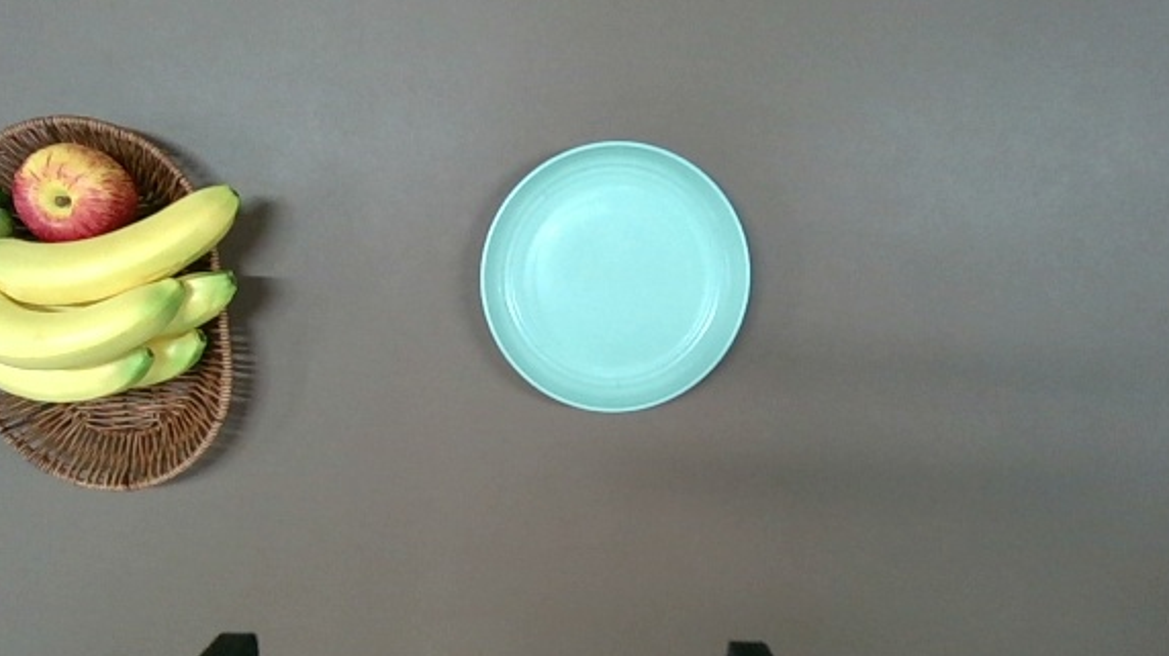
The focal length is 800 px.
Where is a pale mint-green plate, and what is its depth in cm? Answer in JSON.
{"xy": [618, 278], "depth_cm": 60.3}
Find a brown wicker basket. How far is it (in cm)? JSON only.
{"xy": [111, 444], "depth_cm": 62.7}
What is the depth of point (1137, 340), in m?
0.612
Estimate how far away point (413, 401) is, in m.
0.628
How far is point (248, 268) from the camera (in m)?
0.609
